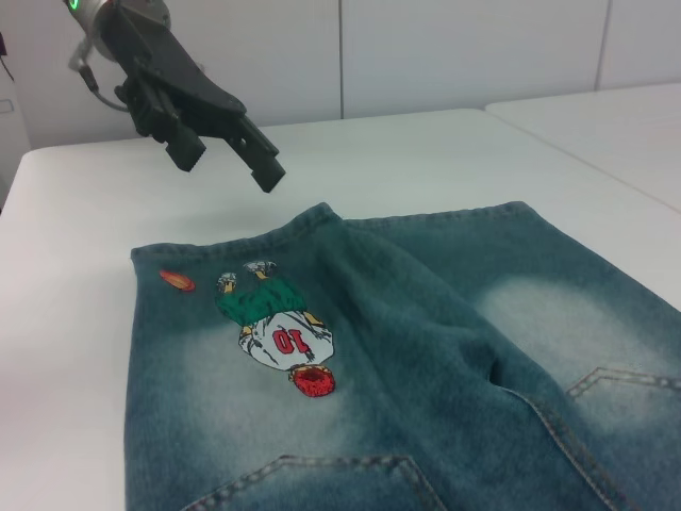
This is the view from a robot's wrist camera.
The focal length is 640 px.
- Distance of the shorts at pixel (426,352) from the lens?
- 382 mm
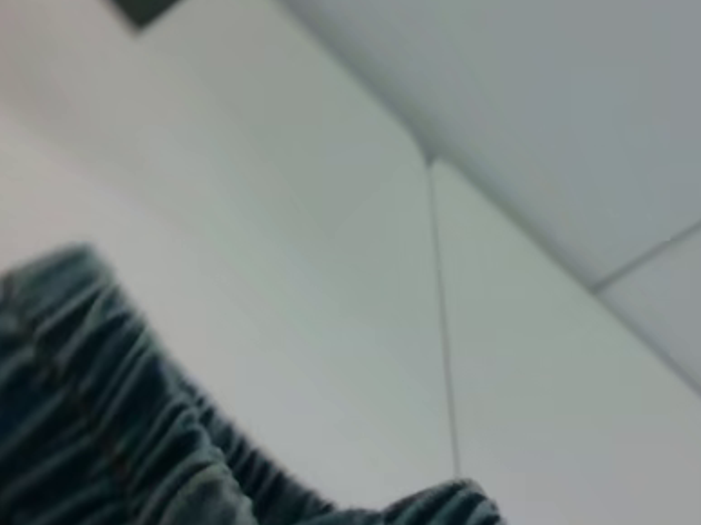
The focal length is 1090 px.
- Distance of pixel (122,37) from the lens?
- 497 mm
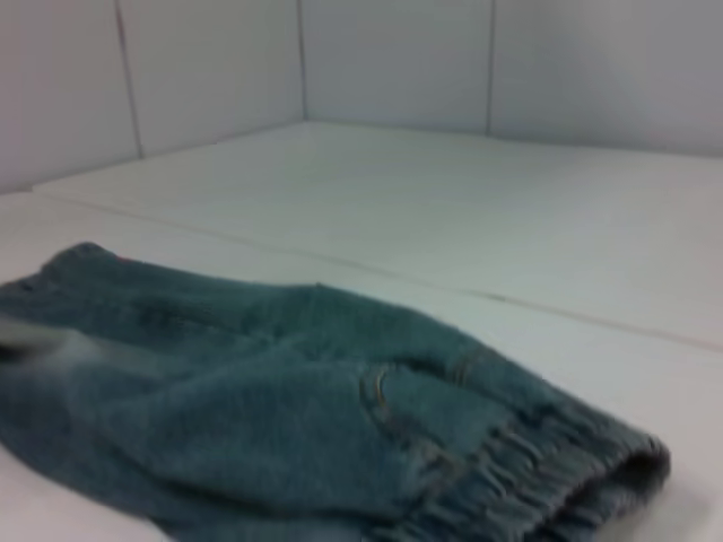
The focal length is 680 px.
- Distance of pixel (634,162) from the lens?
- 960 mm
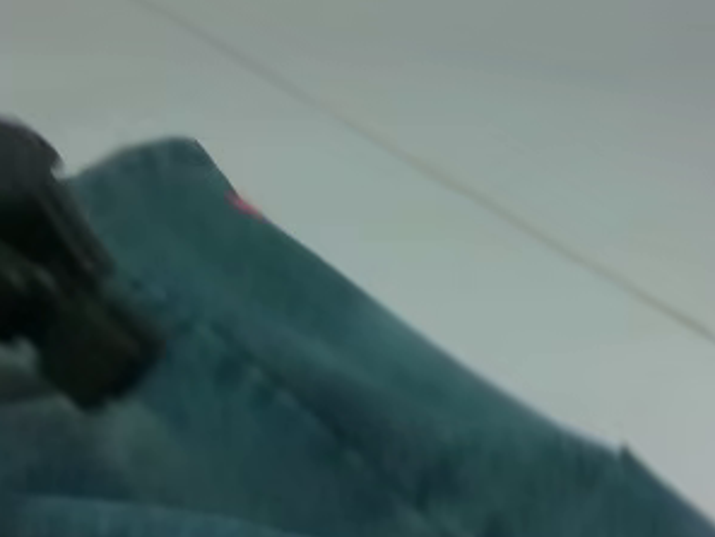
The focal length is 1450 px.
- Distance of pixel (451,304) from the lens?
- 559 mm
